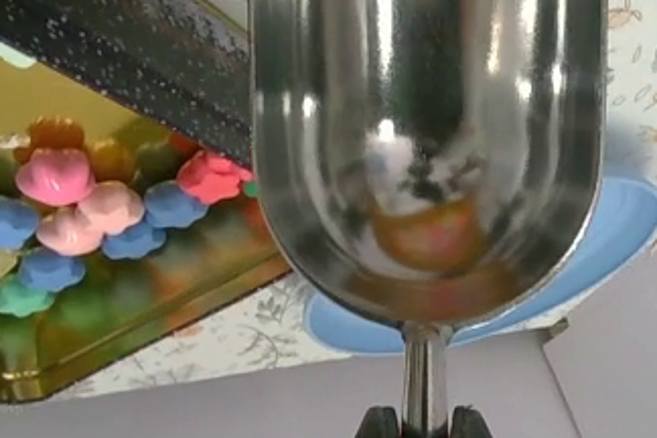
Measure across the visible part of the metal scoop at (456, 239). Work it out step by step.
Actual span ≈ 4.4 cm
Endpoints: (276, 239), (576, 239)
Span in pixels = 576 − 276 = 300 px
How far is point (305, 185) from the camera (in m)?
0.114
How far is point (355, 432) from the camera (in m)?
0.095
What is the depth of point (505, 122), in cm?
11.2
